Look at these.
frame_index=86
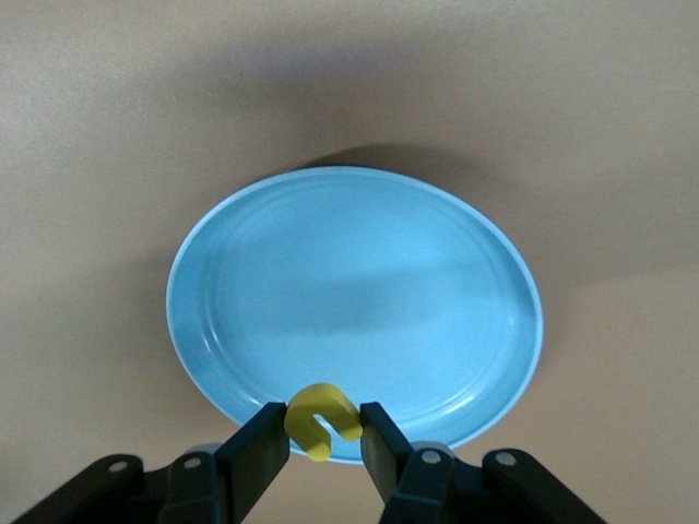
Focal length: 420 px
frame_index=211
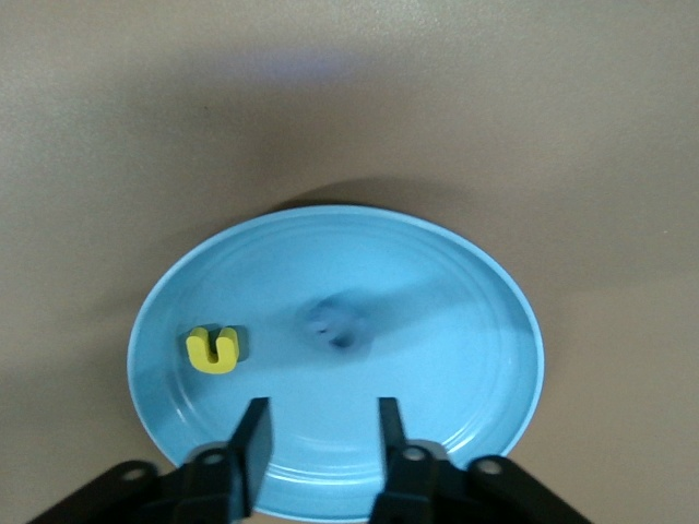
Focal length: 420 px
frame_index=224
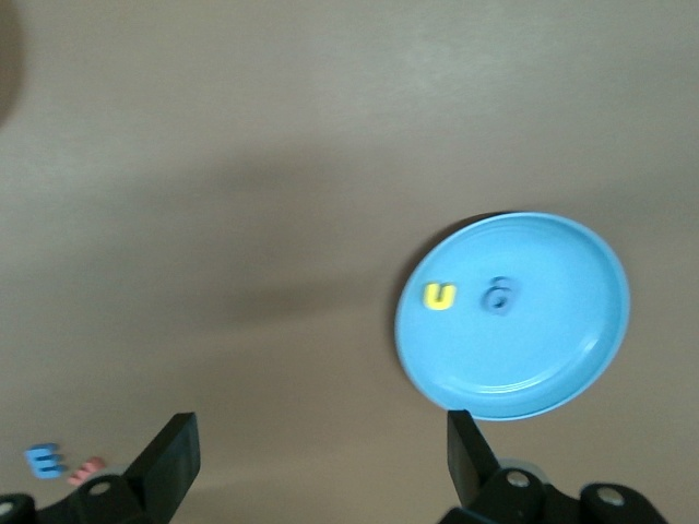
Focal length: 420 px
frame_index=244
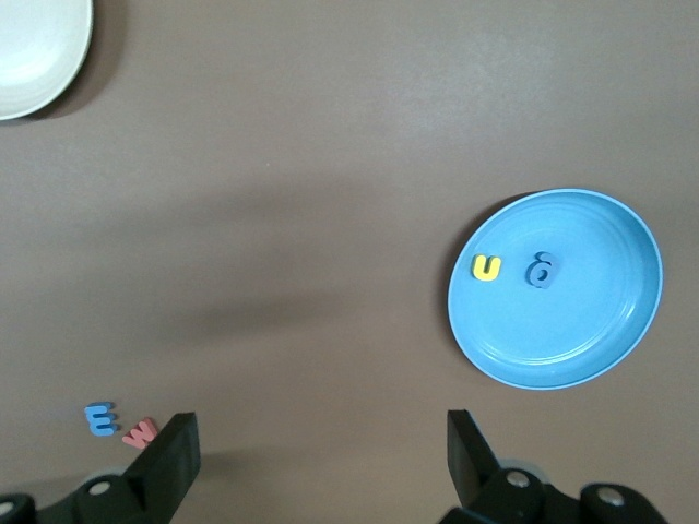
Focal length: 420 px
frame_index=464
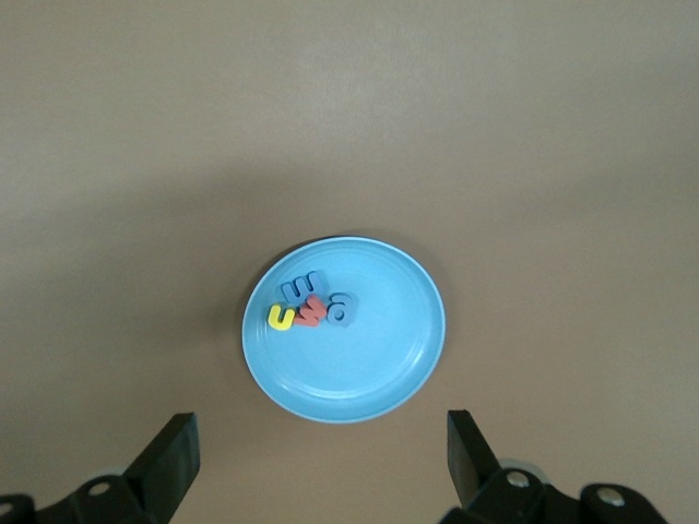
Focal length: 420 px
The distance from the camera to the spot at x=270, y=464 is 18 in.
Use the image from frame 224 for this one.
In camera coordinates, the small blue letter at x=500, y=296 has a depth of 15 in.
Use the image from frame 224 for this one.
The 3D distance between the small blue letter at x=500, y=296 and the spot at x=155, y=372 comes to 13 in.
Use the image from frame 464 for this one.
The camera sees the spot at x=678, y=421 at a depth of 21 in.
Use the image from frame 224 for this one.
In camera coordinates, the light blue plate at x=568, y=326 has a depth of 15 in.
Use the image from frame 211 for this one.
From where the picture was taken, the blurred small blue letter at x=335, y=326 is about 8 in away.
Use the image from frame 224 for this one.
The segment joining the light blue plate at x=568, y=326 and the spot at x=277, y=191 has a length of 11 in.
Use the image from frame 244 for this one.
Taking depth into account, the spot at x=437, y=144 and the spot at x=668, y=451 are 17 in apart.
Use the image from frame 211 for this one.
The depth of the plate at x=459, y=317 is 8 in.
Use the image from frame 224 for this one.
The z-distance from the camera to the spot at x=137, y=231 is 14 in.
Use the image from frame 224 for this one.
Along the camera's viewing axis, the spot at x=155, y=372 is 16 in out.
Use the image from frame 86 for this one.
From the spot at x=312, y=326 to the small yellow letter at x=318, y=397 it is 4 in.
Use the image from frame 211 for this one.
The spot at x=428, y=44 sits 6 in from the camera.
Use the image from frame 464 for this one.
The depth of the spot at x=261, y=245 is 16 in.
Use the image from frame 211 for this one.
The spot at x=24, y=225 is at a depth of 7 in.
